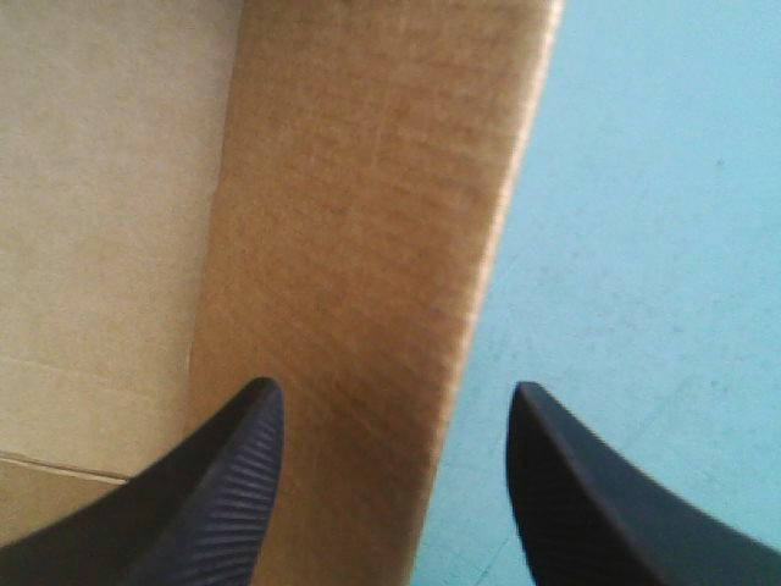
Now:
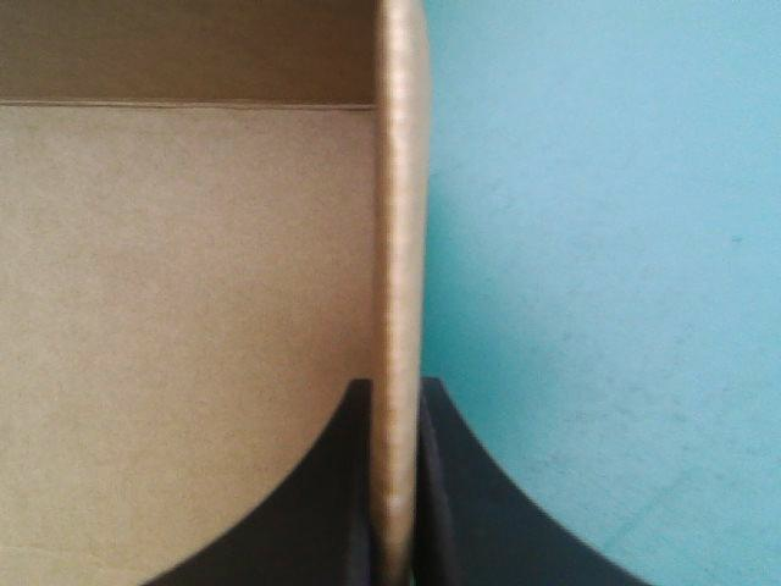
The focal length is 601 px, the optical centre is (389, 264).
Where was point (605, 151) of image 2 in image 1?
[607, 78]
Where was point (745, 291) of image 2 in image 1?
[730, 209]
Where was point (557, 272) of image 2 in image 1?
[564, 193]
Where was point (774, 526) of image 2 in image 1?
[762, 427]
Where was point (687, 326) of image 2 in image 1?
[682, 243]
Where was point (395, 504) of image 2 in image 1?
moved
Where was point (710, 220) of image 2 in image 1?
[699, 144]
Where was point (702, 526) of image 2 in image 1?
[700, 431]
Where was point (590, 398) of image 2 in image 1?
[597, 314]
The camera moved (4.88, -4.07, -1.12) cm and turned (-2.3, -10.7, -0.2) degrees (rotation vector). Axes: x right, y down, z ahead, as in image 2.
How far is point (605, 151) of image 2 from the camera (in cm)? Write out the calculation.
In image 1: (607, 78)
Lens distortion: small
Corrected for the turn = (607, 78) rotated by (2.3, 10.7, 0.2) degrees = (750, 33)
Parallax in x = 750 − 605 = 145 px
Pixels from centre = 750 − 389 = 361 px
Depth = (focal length × move right − pixels from centre × move ahead) ÷ parallax = (601 × 4.88 − 361 × (-1.12)) ÷ 145 = (2932.88 − (-404.32)) ÷ 145 = 3337.2 ÷ 145 = 23.0 cm
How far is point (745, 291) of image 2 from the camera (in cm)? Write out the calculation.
In image 1: (730, 209)
Lens distortion: small
Corrected for the turn = (730, 209) rotated by (2.3, 10.7, 0.2) degrees = (901, 177)
Parallax in x = 901 − 745 = 156 px
Pixels from centre = 901 − 389 = 512 px
Depth = (focal length × move right − pixels from centre × move ahead) ÷ parallax = (601 × 4.88 − 512 × (-1.12)) ÷ 156 = (2932.88 − (-573.44)) ÷ 156 = 3506.32 ÷ 156 = 22.5 cm
